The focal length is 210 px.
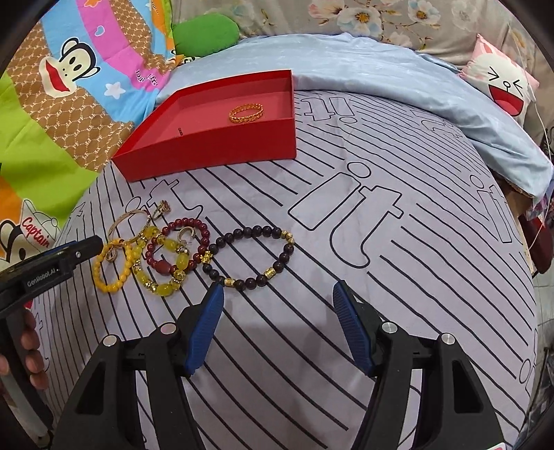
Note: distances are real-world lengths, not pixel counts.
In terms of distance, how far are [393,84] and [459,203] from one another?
29.0 cm

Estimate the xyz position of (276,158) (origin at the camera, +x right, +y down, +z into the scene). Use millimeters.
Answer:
(-2, -80, 222)

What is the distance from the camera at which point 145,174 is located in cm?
23.6

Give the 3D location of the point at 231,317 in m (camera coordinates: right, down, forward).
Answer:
(-0.032, 0.059, 0.140)

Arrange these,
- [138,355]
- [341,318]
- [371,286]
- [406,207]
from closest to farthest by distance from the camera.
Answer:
[138,355]
[341,318]
[371,286]
[406,207]

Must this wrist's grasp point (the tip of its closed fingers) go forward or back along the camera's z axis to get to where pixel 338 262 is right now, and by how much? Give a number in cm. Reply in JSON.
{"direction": "forward", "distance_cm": 2.5}

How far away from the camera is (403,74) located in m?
0.357

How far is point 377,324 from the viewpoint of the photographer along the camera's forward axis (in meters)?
0.077

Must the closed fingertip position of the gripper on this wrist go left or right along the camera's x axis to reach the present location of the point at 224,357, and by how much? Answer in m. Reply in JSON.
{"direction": "left", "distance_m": 0.037}

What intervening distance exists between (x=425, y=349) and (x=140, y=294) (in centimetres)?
20.3

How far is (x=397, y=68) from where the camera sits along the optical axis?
38.9cm

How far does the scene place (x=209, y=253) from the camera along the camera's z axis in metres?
0.166

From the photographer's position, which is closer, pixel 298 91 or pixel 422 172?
pixel 422 172

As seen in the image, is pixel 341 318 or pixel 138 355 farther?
pixel 341 318

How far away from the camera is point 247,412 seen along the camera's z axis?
0.101 metres

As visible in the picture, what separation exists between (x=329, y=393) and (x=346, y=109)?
0.358m

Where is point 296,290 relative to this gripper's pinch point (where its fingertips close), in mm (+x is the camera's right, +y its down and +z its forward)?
(12, 4, 17)

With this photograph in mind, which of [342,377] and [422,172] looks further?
[422,172]

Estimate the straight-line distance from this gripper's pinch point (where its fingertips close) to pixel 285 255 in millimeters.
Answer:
34

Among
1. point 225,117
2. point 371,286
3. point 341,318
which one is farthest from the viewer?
point 225,117

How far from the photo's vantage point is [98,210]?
0.227 metres

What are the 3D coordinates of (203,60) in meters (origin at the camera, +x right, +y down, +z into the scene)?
(-0.292, -0.674, 0.599)

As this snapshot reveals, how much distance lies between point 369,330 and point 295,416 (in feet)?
0.275

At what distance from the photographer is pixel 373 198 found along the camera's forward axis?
0.183 meters

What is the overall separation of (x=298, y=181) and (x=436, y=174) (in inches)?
6.59

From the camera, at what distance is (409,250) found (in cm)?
15.0

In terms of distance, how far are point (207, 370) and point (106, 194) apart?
0.287m
